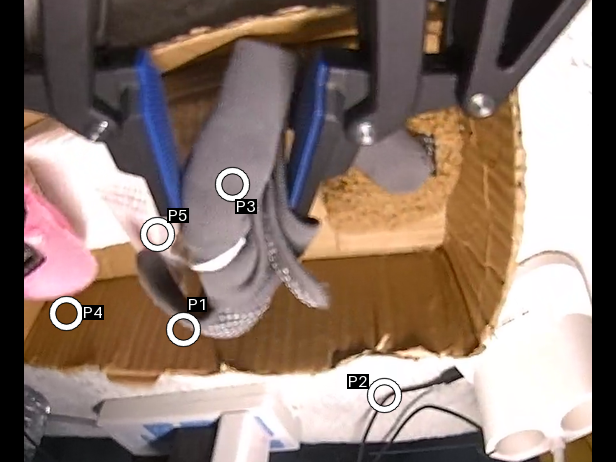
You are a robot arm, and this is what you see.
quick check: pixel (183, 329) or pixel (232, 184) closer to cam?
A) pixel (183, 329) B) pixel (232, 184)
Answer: B
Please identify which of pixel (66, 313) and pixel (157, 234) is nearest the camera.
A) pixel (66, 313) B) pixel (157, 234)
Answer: B
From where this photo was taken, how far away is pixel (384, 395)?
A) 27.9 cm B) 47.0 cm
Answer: A
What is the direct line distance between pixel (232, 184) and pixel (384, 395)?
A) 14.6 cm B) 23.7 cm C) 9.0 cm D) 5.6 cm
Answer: B
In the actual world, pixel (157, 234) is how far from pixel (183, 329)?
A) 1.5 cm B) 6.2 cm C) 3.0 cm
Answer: B
